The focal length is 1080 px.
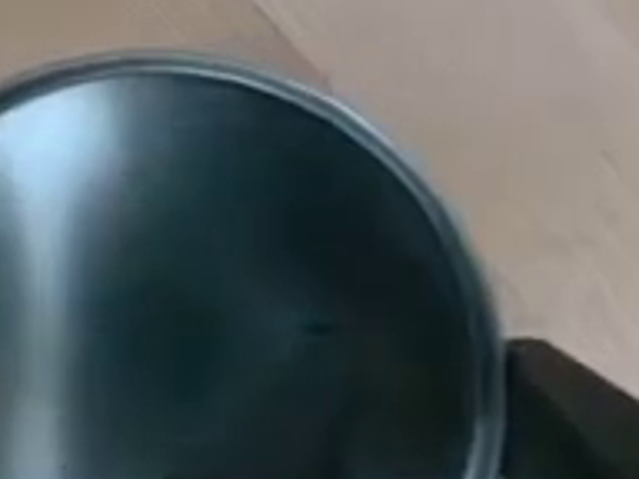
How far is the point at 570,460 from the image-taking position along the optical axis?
8.3 centimetres

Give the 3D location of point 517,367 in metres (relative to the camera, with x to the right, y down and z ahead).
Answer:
(0.019, 0.012, 0.101)

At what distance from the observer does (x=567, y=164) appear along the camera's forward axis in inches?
7.92

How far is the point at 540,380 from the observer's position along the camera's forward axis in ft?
0.305

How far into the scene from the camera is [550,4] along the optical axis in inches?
7.75

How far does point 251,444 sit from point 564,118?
138mm

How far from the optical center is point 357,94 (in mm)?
197

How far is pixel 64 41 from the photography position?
19.3cm

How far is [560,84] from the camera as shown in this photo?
0.653 ft

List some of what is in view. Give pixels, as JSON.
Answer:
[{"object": "silver-topped can", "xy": [141, 357]}]

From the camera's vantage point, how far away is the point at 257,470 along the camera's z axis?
0.241 ft

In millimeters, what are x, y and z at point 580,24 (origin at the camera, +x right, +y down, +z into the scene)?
(49, -40, 198)
